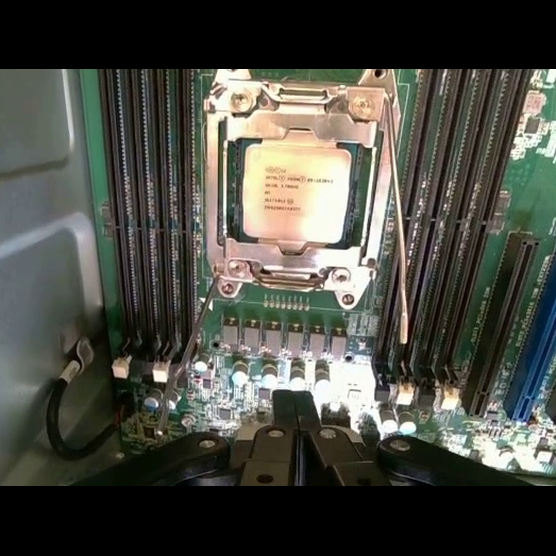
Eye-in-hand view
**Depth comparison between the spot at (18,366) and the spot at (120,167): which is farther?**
spot at (120,167)

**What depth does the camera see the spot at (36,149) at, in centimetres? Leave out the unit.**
14.8

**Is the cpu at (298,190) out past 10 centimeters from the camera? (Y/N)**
Y

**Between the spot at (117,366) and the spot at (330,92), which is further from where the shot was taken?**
spot at (117,366)

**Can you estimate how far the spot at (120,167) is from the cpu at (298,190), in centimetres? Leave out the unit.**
7.7

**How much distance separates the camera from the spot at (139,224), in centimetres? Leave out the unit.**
18.8

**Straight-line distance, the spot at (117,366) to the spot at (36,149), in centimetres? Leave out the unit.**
10.2

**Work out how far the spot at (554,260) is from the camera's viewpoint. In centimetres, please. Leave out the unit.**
18.1

